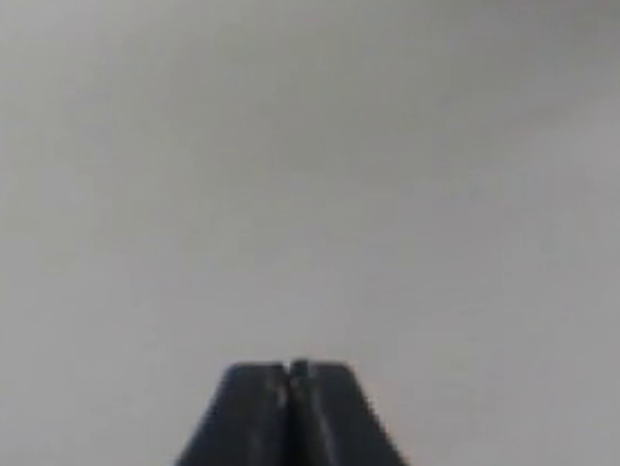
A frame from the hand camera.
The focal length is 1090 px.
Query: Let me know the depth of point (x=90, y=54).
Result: About 307 millimeters from the camera.
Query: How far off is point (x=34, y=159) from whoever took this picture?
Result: Roughly 290 millimeters from the viewpoint.
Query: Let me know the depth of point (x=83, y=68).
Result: It's roughly 305 millimeters from the lens.
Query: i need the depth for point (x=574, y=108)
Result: 302 millimeters.
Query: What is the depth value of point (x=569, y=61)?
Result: The depth is 309 millimeters.
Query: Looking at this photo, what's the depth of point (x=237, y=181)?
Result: It's 288 millimeters away.
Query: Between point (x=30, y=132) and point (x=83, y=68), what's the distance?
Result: Around 25 millimeters.
